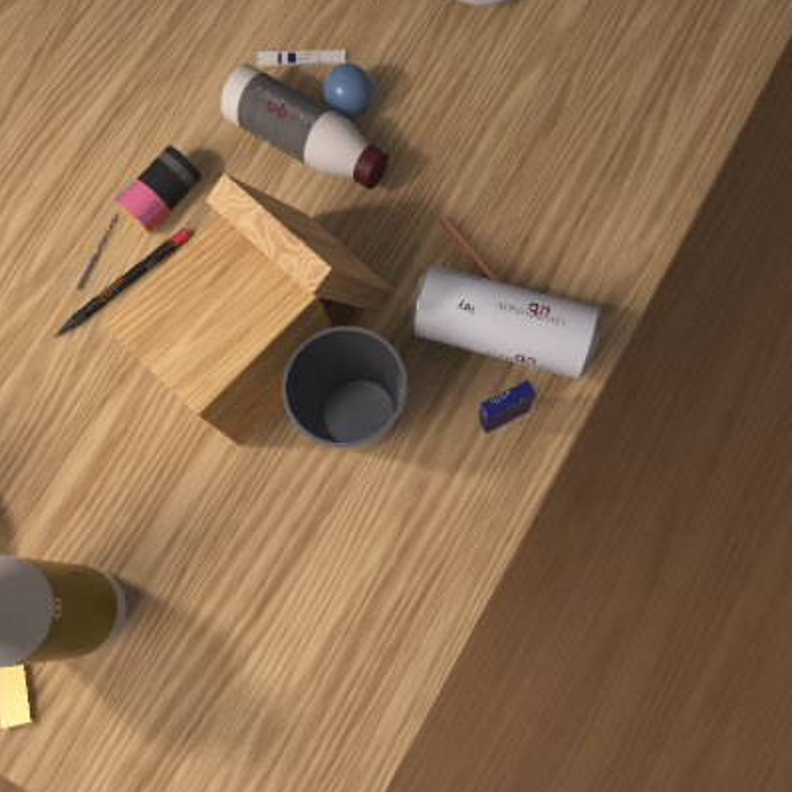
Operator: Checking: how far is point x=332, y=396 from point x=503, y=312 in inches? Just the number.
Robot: 5.7
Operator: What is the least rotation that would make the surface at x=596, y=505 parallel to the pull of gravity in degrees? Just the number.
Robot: 90
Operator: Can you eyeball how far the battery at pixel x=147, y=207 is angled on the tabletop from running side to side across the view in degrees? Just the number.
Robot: 49
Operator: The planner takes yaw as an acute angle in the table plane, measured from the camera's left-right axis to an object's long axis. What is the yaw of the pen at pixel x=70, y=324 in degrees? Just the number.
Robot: 41
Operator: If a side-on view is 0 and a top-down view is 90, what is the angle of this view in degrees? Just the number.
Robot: 74
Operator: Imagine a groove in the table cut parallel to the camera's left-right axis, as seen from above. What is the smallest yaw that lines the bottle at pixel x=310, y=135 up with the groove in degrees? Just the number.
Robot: 33
